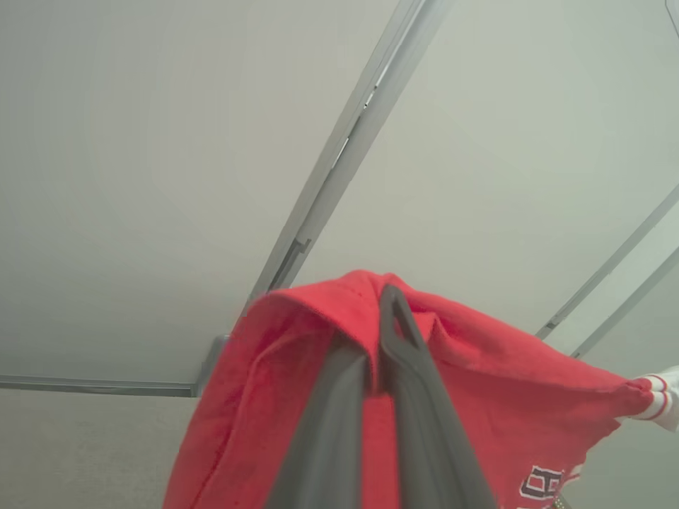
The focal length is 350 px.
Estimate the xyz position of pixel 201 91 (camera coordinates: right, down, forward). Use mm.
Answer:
(-180, -214, 476)

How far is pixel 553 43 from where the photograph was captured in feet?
1.858

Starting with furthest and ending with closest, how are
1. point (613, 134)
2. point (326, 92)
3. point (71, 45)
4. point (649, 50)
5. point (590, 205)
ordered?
point (590, 205) > point (613, 134) > point (649, 50) > point (326, 92) > point (71, 45)

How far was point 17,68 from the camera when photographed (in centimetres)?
40.8

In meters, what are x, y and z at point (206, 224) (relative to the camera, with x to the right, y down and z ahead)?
(-0.212, -0.048, 0.592)

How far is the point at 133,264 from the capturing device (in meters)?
0.595

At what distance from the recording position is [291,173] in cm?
58.1

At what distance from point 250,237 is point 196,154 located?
0.537 feet

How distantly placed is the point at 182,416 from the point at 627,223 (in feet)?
3.962

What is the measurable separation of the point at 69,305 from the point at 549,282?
45.05 inches

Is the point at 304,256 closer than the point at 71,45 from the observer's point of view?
No

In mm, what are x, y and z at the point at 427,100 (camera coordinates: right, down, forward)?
(147, -261, 574)

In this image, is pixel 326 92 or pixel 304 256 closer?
pixel 326 92

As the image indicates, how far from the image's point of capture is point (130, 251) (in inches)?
22.86

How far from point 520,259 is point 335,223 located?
54.9cm

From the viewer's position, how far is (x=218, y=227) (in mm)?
601

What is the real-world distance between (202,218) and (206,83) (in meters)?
0.204

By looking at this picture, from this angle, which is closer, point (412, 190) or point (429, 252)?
point (412, 190)

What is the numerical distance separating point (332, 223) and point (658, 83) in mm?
799

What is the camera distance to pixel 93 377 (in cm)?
70.9

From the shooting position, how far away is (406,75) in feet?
1.770

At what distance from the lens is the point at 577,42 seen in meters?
0.577

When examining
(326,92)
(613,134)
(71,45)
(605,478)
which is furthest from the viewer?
(605,478)
